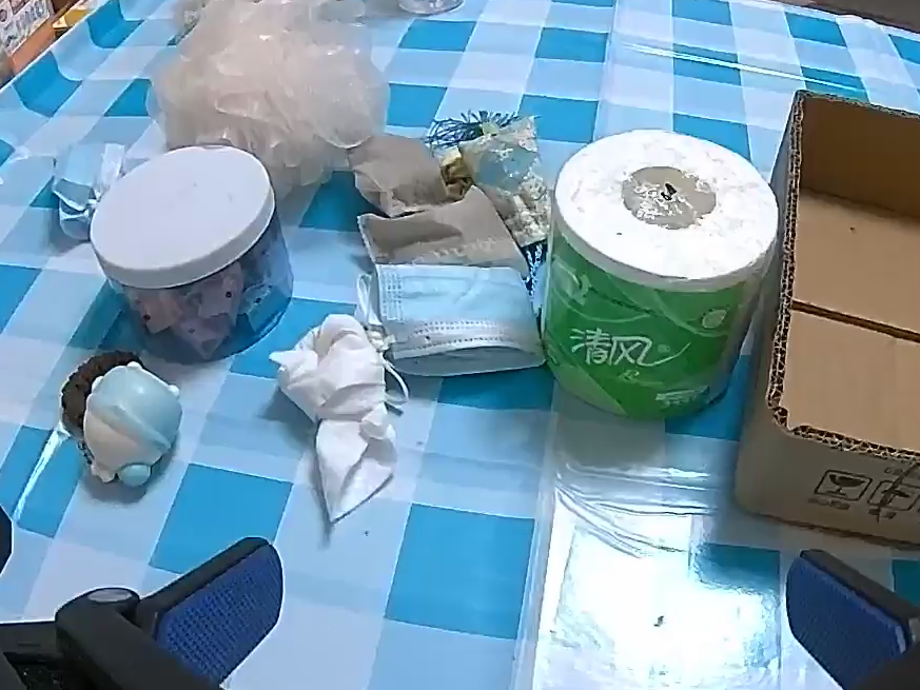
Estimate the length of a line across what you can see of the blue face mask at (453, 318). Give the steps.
True size ~ 5.5 cm
Endpoints: (453, 265), (453, 374)
Size in the image = 374 - 265 = 109 px
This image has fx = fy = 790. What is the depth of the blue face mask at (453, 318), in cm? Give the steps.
Depth = focal length * true size / size in the image = 790 * 5.5 / 109 = 39.9 cm
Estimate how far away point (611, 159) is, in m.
0.349
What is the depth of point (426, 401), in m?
0.384
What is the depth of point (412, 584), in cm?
32.4
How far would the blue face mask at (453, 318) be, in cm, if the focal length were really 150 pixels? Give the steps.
Depth = focal length * true size / size in the image = 150 * 5.5 / 109 = 7.6 cm
